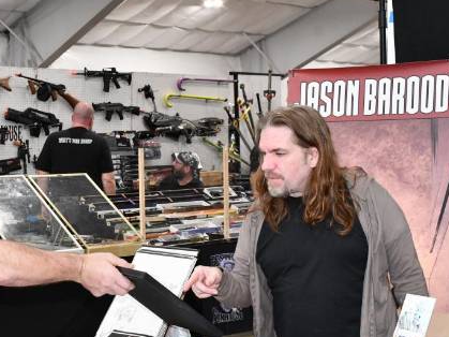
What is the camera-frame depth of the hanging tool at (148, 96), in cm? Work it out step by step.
Edge pixels: (138, 88), (157, 110)
Actual span across the view: about 34.3 cm
Span in the image = sqrt((157 - 138)^2 + (110 - 88)^2) = 29 px
Focal length: about 780 px
Depth = focal length * actual span / span in the image = 780 * 34.3 / 29 = 922.6 cm
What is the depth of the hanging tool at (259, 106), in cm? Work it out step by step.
Edge pixels: (257, 92), (260, 119)
Actual span across the view: about 37.5 cm
Span in the image = sqrt((260 - 257)^2 + (119 - 92)^2) = 27 px
Depth = focal length * actual span / span in the image = 780 * 37.5 / 27 = 1083.3 cm
